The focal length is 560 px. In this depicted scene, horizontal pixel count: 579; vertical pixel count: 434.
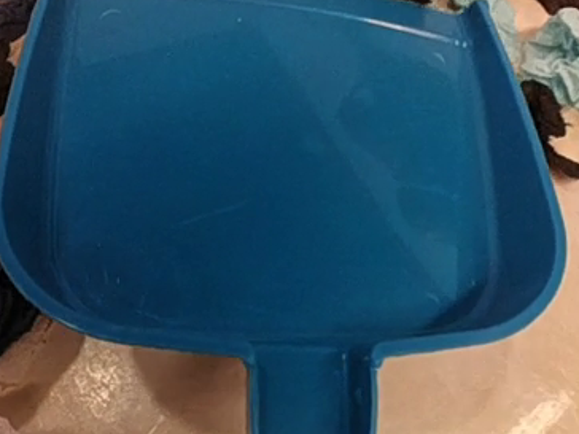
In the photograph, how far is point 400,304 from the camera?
0.118m

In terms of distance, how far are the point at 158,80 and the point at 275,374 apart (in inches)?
3.03

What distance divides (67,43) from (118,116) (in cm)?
2.6

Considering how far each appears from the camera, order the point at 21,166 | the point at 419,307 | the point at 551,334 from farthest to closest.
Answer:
the point at 551,334
the point at 419,307
the point at 21,166

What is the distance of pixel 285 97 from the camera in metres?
0.134

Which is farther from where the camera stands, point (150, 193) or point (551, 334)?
point (551, 334)

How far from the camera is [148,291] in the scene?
109mm

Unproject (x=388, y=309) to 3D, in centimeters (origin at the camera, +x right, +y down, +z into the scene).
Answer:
(2.1, 1.9, 11.7)

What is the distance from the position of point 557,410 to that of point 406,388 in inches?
2.04

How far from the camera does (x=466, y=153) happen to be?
0.137 meters

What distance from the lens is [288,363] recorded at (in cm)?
8.9

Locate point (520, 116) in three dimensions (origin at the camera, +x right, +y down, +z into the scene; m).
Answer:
(0.057, -0.026, 0.130)

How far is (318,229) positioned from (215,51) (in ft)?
0.172

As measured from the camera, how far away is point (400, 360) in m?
0.157

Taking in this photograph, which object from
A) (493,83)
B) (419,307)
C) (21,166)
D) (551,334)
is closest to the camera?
(21,166)

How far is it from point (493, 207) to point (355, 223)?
0.036 metres

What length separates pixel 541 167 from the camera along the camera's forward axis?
0.120m

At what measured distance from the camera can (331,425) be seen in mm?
86

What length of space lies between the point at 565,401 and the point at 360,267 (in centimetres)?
9.4

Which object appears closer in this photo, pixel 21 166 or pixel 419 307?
pixel 21 166

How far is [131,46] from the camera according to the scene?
13.2 centimetres

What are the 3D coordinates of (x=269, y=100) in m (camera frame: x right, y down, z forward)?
(-0.005, -0.028, 0.133)

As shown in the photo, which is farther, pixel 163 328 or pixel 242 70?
pixel 242 70
